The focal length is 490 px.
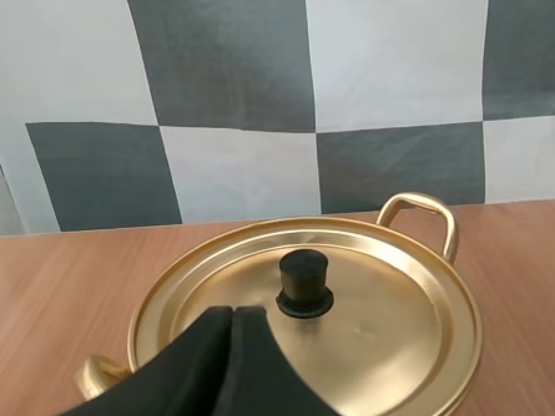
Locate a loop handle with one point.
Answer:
[422,216]

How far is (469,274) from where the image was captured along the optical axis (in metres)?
0.36

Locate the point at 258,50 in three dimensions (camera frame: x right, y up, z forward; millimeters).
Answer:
(-16, 140, 428)

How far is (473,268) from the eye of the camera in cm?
37.1

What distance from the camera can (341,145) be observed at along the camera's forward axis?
0.45 meters

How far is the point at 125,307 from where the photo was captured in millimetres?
369

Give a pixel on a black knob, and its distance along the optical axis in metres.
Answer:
(304, 283), 0.228 metres

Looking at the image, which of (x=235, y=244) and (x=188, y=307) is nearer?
(x=188, y=307)

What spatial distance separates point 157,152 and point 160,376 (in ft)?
1.43

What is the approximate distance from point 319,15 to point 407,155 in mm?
148

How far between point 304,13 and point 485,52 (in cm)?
16.4

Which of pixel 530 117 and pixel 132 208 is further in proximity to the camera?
pixel 132 208

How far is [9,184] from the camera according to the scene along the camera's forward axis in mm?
558

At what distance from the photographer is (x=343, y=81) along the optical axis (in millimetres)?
432

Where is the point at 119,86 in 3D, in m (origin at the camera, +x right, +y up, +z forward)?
(-0.152, 0.117, 0.467)

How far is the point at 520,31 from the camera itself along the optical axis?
417 millimetres

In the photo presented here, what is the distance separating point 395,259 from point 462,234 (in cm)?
16.1

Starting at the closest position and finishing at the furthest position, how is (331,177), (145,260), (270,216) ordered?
(145,260), (331,177), (270,216)

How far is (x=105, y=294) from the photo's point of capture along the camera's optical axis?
0.38 m
